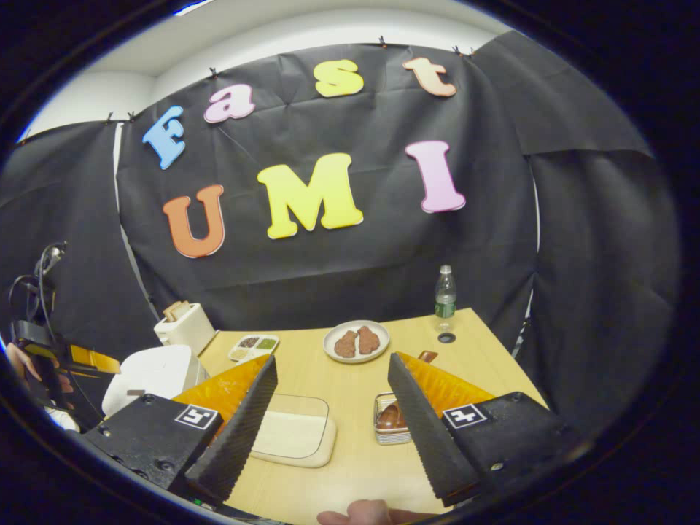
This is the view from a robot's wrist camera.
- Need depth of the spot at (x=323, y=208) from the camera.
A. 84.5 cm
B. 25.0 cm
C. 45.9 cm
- A. 84.5 cm
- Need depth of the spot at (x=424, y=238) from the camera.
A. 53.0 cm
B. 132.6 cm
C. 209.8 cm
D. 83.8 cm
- D. 83.8 cm
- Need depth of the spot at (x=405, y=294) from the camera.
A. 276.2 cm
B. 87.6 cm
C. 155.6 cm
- B. 87.6 cm
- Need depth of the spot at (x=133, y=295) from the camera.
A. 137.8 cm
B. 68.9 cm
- B. 68.9 cm
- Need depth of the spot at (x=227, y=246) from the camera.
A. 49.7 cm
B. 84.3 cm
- B. 84.3 cm
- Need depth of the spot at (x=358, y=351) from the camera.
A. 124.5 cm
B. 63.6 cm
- B. 63.6 cm
